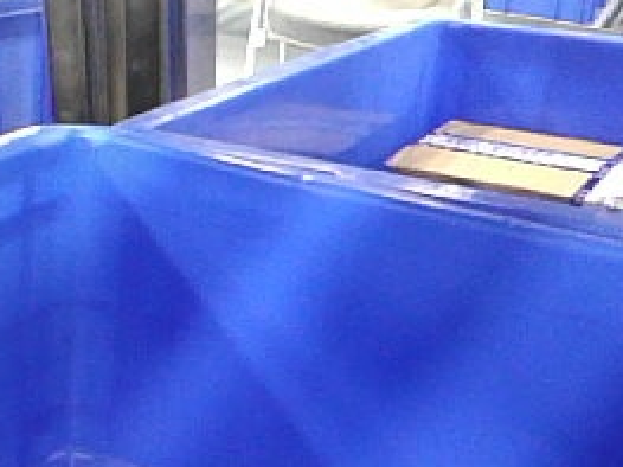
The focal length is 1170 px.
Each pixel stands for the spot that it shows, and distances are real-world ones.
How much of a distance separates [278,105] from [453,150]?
19.7 cm

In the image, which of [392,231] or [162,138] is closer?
[392,231]

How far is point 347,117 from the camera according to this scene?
0.746 meters

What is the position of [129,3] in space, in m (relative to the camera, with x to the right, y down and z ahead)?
(-0.116, -0.146, 0.743)

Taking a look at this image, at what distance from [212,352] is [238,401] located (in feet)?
0.080

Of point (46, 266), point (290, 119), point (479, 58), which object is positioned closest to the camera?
point (46, 266)

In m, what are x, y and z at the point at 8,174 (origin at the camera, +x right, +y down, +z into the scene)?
(-0.120, -0.024, 0.453)

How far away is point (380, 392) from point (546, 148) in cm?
40.2

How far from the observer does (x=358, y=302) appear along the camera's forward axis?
464mm

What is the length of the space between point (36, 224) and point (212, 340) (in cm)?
8.9

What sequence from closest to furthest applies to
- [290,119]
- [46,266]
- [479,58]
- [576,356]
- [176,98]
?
[576,356]
[46,266]
[290,119]
[176,98]
[479,58]

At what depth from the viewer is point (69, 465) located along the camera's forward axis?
51.8 cm

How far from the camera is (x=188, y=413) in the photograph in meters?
0.509

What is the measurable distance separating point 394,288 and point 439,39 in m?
0.456

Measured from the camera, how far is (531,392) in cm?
44.6

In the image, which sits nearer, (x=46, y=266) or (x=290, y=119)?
(x=46, y=266)

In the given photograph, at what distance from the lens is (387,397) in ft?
1.539

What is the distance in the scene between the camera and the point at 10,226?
1.504 feet

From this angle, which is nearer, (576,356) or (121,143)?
(576,356)

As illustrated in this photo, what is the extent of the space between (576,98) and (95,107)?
1.129 feet

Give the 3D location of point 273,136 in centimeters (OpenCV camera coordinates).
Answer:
(-2.2, -5.4, 65.1)

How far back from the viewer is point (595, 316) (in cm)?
43.0

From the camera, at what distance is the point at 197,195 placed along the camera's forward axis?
1.575 ft
